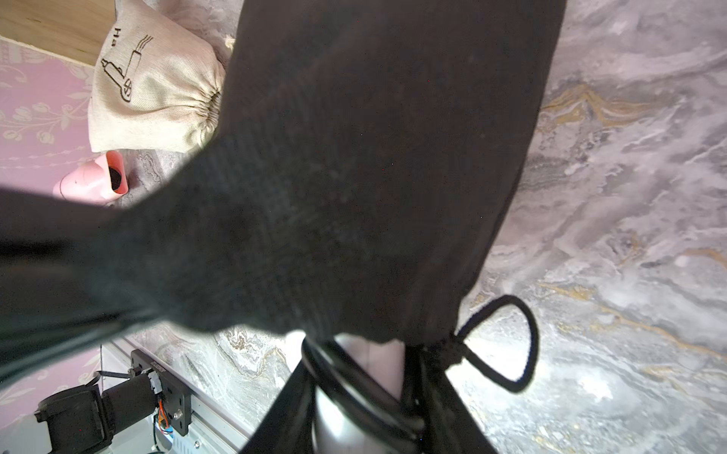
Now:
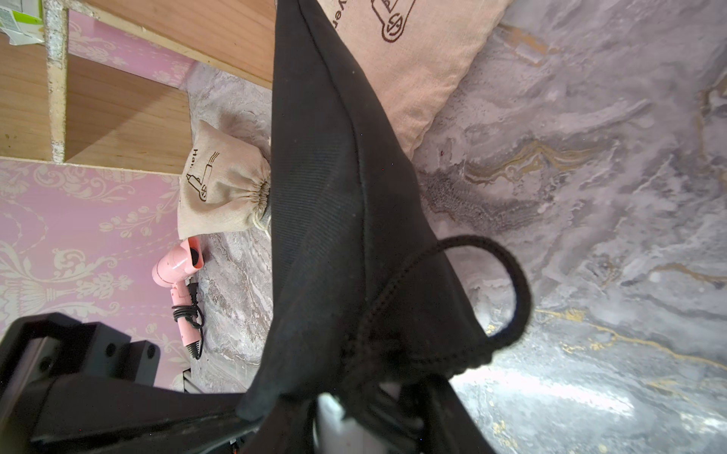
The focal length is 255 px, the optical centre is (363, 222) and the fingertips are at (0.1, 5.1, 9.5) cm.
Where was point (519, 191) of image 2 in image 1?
[548, 145]
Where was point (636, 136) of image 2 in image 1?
[709, 93]
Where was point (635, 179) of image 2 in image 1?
[692, 146]
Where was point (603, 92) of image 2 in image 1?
[684, 32]
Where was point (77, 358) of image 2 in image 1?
out of view
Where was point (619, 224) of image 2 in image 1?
[658, 198]
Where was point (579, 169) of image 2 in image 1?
[628, 127]
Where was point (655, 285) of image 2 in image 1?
[678, 270]
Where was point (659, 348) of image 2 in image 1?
[663, 335]
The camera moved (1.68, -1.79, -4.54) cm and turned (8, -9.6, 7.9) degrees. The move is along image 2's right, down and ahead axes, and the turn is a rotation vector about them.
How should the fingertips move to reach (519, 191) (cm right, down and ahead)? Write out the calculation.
In image 1: (548, 145)
Lens distortion: small
Corrected for the turn = (548, 145) rotated by (-8, 9.6, -7.9) degrees = (601, 144)
Parallax in x = 601 − 519 = 82 px
Pixels from centre = 601 − 363 = 238 px
Depth = (focal length × move right − pixels from centre × move ahead) / parallax = (255 × 1.68 − 238 × (-4.54)) / 82 = (428.4 − (-1080.52)) / 82 = 1508.92 / 82 = 18.4 cm
Right of the camera = (x − centre x) × depth / focal length = (519 − 363) × 18.4 / 255 = 11.3 cm
Down from the camera = (y − centre y) × depth / focal length = (191 − 222) × 18.4 / 255 = -2.2 cm
Offset = (right, down, depth) − fingertips = (11.3, -2.2, 18.4) − (0.1, 5.1, 9.5) = (11.2, -7.3, 8.9) cm
Between the fingers? no
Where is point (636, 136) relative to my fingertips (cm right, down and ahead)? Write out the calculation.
In image 1: (709, 93)
Lens distortion: small
Corrected for the turn = (709, 93) rotated by (-8, 9.6, -7.9) degrees = (799, 49)
Parallax in x = 799 − 636 = 163 px
Pixels from centre = 799 − 363 = 436 px
Depth = (focal length × move right − pixels from centre × move ahead) / parallax = (255 × 1.68 − 436 × (-4.54)) / 163 = (428.4 − (-1979.44)) / 163 = 2407.84 / 163 = 14.8 cm
Right of the camera ≈ 15.9 cm
Down from the camera ≈ -4.7 cm
Offset = (right, down, depth) − fingertips = (15.9, -4.7, 14.8) − (0.1, 5.1, 9.5) = (15.8, -9.8, 5.3) cm
Between the fingers? no
